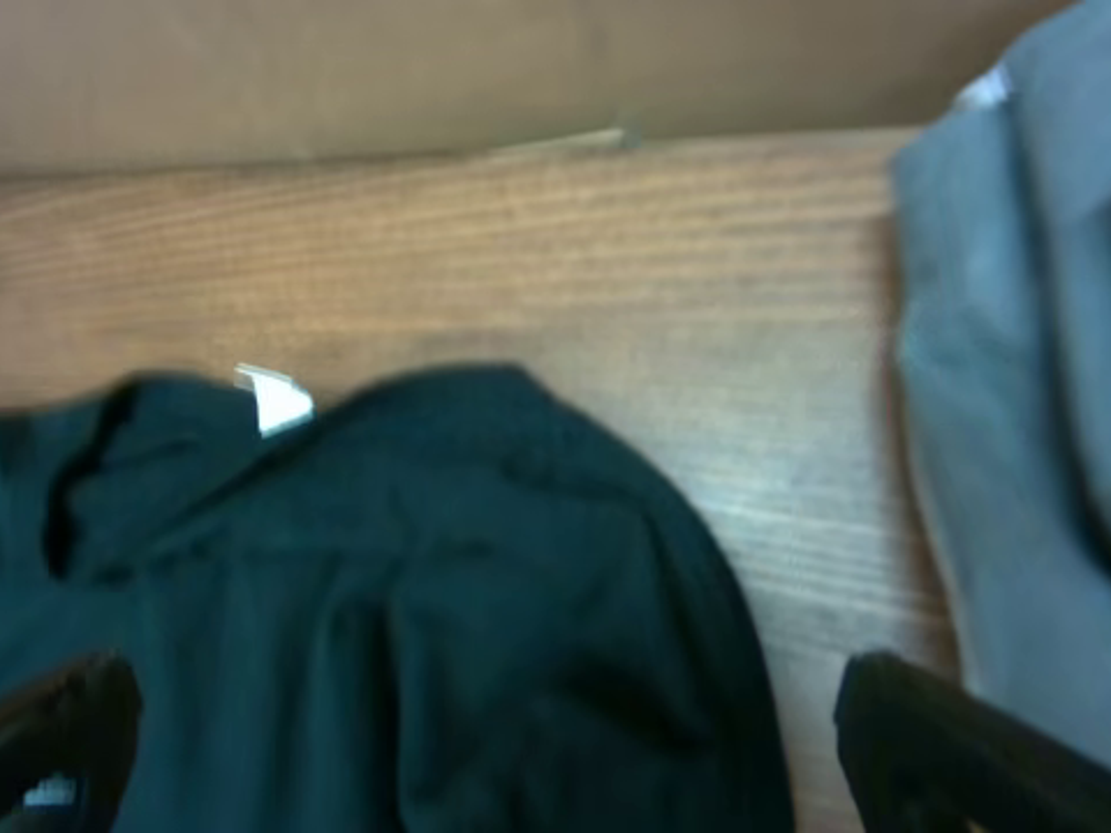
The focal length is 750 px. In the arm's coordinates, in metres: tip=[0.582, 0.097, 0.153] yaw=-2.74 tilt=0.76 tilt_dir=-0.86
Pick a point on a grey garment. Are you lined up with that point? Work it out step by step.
Grey garment: at (1065, 186)
Going straight down, the gripper lands at: (615, 658)
Gap right in the picture ≈ 0.109 m
Gap up in the picture ≈ 0.100 m
Picture right, in the arm's axes = (cos(yaw), sin(yaw)) = (cos(-2.74), sin(-2.74)) = (-0.920, -0.391)
Picture up, in the arm's axes = (-sin(yaw), cos(yaw)) = (0.391, -0.920)
Move = gap right × picture right + gap up × picture up = 0.109 × (-0.920, -0.391) + 0.100 × (0.391, -0.920) = (-0.061, -0.135) m
Goal = tip + move = (0.582, 0.097) + (-0.061, -0.135) = (0.521, -0.038) m
Length of the move = √((-0.061)² + (-0.135)²) = 0.148 m
Lined up (within 0.02 m)? 0.148 ≥ 0.02, so no
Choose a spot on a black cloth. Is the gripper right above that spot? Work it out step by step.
Black cloth: at (408, 591)
Going straight down, the gripper lands at: (615, 658)
Gap right in the picture ≈ -0.067 m
Gap up in the picture ≈ 0.020 m
Picture right, in the arm's axes = (cos(yaw), sin(yaw)) = (cos(-2.74), sin(-2.74)) = (-0.920, -0.391)
Picture up, in the arm's axes = (-sin(yaw), cos(yaw)) = (0.391, -0.920)
Move = gap right × picture right + gap up × picture up = -0.067 × (-0.920, -0.391) + 0.020 × (0.391, -0.920) = (0.069, 0.008) m
Goal = tip + move = (0.582, 0.097) + (0.069, 0.008) = (0.651, 0.105) m
Length of the move = √(0.069² + 0.008²) = 0.069 m
Lined up (within 0.02 m)? 0.069 ≥ 0.02, so no
